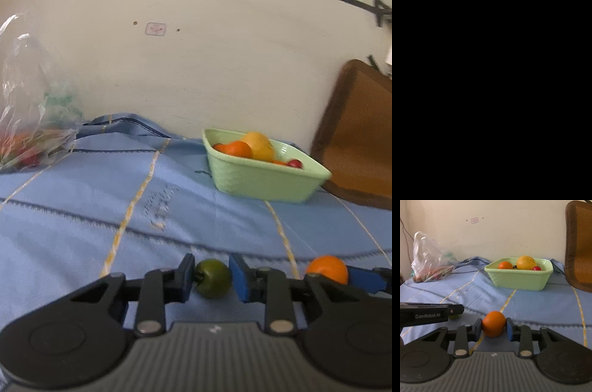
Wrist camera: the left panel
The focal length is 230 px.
closer one (the small green fruit at [213, 283], the light green basket at [258, 181]) - The small green fruit.
more distant: the blue cloth at [89, 211] or the surface at [353, 176] - The surface at [353, 176].
the surface at [72, 188]-the surface at [284, 278] closer to camera - The surface at [284, 278].
lens-to-surface at [202, 227] distance - 21.2 centimetres.
estimated depth of the surface at [199, 274] - 14.2 centimetres.
camera range to the surface at [350, 127] - 37.5 centimetres.
